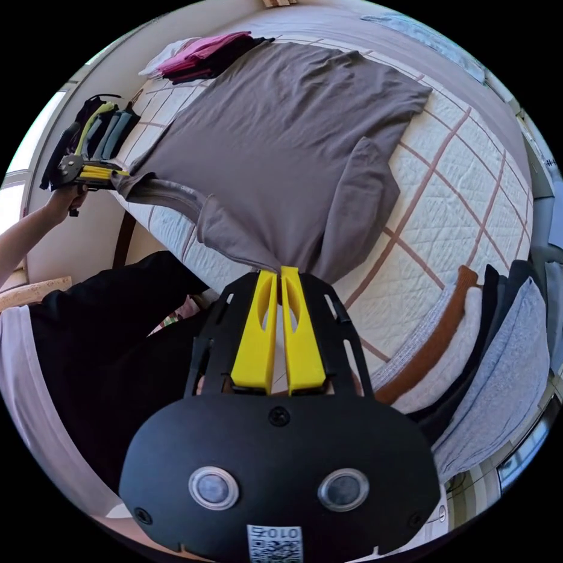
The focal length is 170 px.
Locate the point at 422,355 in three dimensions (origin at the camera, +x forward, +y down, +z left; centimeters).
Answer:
(22.1, 13.0, -25.4)

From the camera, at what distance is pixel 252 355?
0.218ft

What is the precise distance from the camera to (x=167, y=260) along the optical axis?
428mm

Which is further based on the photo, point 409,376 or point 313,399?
point 409,376

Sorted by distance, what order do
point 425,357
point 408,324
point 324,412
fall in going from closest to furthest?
point 324,412
point 425,357
point 408,324

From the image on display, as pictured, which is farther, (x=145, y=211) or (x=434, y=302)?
(x=145, y=211)

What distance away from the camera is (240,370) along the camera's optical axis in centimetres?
6.1

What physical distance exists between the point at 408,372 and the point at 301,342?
308mm

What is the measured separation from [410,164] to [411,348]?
359mm

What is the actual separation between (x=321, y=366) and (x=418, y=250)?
31.9 centimetres

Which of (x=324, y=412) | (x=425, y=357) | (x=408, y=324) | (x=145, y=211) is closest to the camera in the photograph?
(x=324, y=412)

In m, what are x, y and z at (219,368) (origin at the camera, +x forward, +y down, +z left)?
(0.061, 0.035, 0.026)

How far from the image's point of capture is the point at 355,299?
0.292 metres

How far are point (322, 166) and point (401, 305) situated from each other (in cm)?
29.9

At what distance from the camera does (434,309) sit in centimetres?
24.0

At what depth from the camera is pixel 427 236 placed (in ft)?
0.797

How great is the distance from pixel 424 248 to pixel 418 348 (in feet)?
0.613

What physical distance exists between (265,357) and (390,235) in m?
0.307

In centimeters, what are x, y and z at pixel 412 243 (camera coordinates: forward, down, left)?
(25.4, -7.4, -24.1)

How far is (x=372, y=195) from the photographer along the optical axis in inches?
8.93

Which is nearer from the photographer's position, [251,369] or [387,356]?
[251,369]

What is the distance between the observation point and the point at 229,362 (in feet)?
0.208

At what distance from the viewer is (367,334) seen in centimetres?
29.2
